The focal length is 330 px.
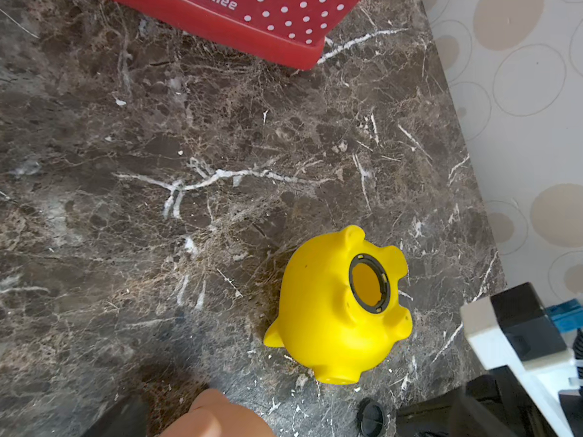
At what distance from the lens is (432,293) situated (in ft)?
1.50

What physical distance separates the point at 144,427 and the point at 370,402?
1.046ft

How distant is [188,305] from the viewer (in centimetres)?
27.0

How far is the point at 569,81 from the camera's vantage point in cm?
51.3

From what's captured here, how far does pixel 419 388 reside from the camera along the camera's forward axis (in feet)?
1.34

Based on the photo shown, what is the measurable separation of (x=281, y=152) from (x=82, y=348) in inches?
9.38

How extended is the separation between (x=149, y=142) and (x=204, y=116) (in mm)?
57

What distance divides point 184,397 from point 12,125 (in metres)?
0.22

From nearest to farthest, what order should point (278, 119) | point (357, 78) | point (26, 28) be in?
point (26, 28) < point (278, 119) < point (357, 78)

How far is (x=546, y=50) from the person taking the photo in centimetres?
52.5

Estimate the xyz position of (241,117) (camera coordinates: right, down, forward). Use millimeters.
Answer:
(-50, -94, 332)

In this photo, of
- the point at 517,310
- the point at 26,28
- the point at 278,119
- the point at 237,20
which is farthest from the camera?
the point at 278,119

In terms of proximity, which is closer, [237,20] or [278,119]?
[237,20]

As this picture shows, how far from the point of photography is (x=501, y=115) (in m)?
0.59

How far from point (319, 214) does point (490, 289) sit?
0.38 m

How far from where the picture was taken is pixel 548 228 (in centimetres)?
57.7

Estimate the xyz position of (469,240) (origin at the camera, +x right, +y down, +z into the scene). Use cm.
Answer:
(29.6, 3.5, 53.8)

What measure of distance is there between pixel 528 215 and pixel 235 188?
1.860ft

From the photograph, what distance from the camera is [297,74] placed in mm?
386

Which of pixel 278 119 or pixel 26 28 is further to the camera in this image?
pixel 278 119

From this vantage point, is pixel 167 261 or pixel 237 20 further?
pixel 237 20

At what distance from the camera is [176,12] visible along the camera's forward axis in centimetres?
28.2

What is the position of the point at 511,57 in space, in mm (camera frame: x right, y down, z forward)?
(377, -257, 561)
